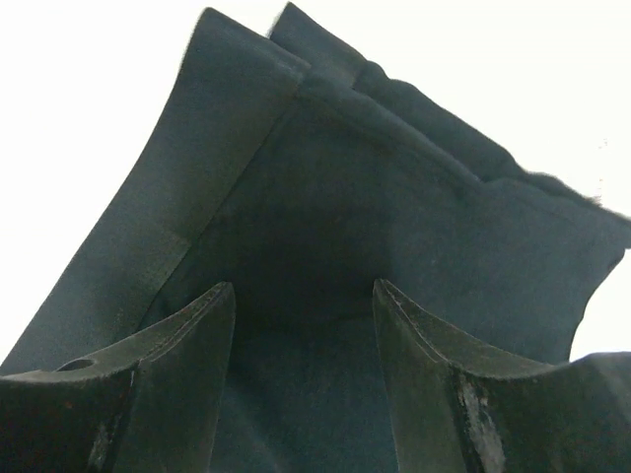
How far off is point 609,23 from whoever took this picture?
The camera is 0.135 metres from point 609,23.

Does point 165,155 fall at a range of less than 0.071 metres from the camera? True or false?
False

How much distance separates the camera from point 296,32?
Point 296,32 sits about 0.127 metres away.

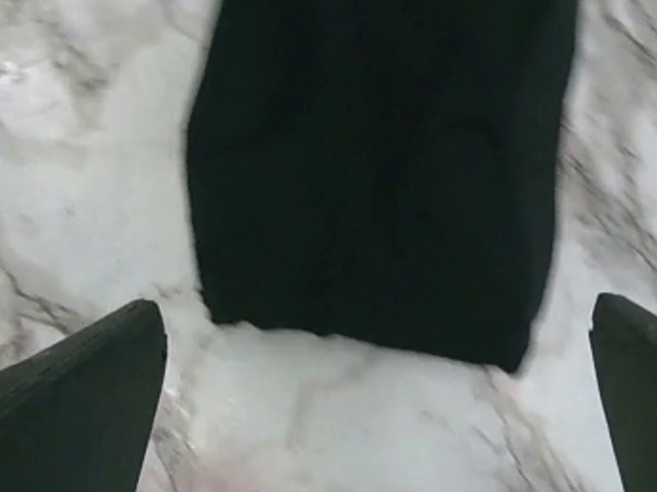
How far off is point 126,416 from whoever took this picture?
The camera is 0.134 metres from point 126,416.

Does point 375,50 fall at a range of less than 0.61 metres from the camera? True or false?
True

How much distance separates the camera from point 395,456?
Point 395,456 sits about 0.271 metres away.

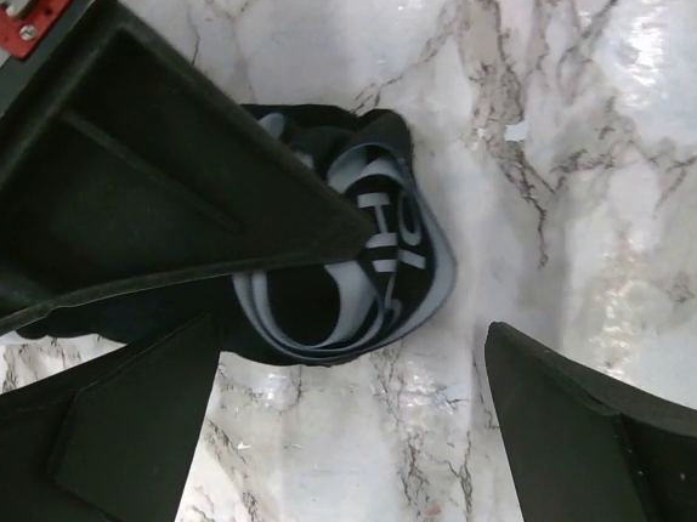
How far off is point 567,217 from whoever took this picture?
The camera is 0.151 metres from point 567,217.

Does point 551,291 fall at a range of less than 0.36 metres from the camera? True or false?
True

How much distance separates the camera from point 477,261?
Point 477,261 sits about 0.161 metres away.

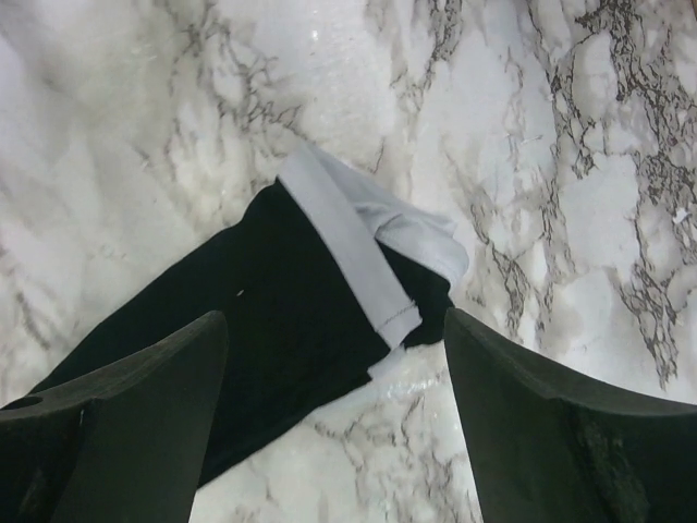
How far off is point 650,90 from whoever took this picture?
The camera is 0.209 metres from point 650,90.

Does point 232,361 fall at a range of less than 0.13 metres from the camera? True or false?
False

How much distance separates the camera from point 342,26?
Point 342,26 sits about 0.200 metres away.

